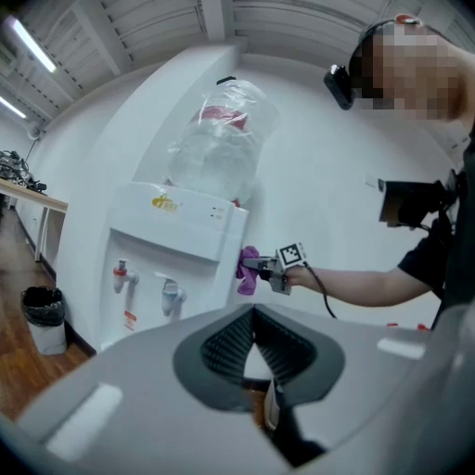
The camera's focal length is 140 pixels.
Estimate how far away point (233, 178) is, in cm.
33.0
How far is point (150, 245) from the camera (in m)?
0.237
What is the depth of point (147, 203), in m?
0.224
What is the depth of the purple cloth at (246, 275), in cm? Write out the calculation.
Physical span ≈ 16.6 cm
Endpoints: (245, 294), (248, 246)
Span in the image = √((248 − 245)² + (294 − 246)²) = 48 px
Distance from the camera = focal length × physical span / span in the image = 140 × 16.6 / 48 = 48.4 cm
